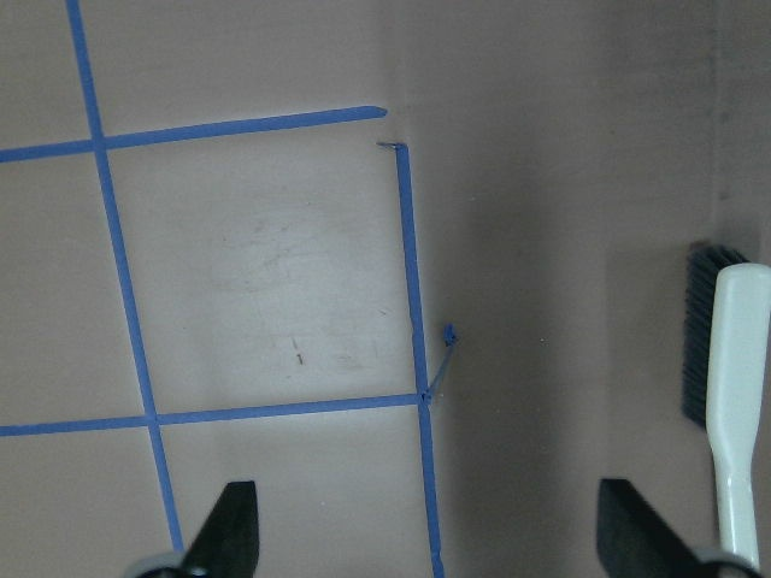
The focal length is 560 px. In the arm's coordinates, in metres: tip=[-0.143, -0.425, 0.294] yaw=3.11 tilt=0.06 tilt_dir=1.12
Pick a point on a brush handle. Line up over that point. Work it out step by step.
Brush handle: pixel (742, 289)
Going straight down, the gripper lands at: (415, 297)
Gap right in the image ≈ 0.230 m
Gap up in the image ≈ 0.012 m
Image right, in the arm's axes = (cos(yaw), sin(yaw)) = (cos(3.11), sin(3.11)) = (-1.000, 0.032)
Image up, in the arm's axes = (-sin(yaw), cos(yaw)) = (-0.032, -1.000)
Move = gap right × image right + gap up × image up = 0.230 × (-1.000, 0.032) + 0.012 × (-0.032, -1.000) = (-0.230, -0.005) m
Target = tip + move = (-0.143, -0.425) + (-0.230, -0.005) = (-0.373, -0.430) m
Distance to move = √((-0.230)² + (-0.005)²) = 0.230 m
Already lined up (within 0.02 m)? 0.230 ≥ 0.02, so no
